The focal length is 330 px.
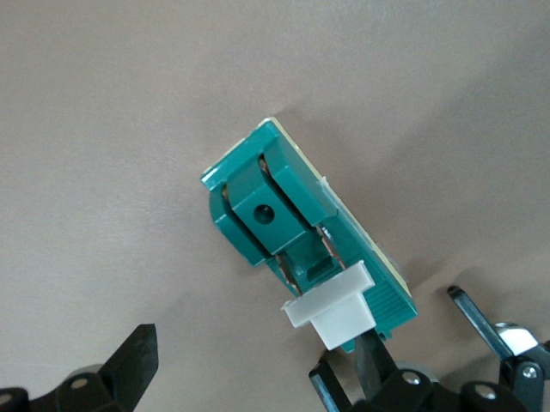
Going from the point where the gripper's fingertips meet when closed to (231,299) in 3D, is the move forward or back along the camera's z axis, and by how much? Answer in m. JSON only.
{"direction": "forward", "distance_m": 0.038}

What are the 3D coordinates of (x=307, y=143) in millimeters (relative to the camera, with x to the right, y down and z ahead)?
(15, -32, 169)

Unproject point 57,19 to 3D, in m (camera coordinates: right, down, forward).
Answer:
(-0.109, -0.094, 0.164)

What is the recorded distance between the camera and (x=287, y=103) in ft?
0.540

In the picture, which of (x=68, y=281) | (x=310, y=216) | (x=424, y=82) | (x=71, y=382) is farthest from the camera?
(x=68, y=281)

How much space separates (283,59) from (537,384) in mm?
203

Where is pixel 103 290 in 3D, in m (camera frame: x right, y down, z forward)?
(-0.110, 0.053, 0.210)

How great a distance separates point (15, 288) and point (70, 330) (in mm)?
44

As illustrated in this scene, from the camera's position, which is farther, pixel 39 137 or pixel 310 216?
pixel 39 137

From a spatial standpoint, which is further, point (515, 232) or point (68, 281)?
point (68, 281)

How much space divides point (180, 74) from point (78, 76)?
0.181 ft

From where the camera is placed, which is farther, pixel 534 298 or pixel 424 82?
pixel 534 298

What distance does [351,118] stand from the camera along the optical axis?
0.164 m

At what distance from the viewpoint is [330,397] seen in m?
0.189

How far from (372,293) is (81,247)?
17.2 centimetres

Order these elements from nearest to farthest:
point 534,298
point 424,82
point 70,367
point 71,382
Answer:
point 71,382
point 424,82
point 534,298
point 70,367

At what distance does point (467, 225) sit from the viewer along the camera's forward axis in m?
0.174

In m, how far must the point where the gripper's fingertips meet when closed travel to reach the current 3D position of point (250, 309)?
0.039

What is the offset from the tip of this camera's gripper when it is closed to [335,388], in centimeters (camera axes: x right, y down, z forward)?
(4.6, 4.8, 3.2)

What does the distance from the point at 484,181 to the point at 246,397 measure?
19.9 centimetres

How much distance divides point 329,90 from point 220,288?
128mm

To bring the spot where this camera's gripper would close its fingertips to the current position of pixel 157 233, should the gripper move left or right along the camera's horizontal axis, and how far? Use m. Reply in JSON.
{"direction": "left", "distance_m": 0.059}

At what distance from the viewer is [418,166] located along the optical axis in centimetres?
16.8

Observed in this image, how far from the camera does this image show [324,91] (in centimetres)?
16.1

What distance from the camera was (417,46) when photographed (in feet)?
0.497

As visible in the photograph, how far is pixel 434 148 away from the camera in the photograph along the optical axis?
0.164 meters

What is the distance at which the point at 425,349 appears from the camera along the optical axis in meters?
0.200
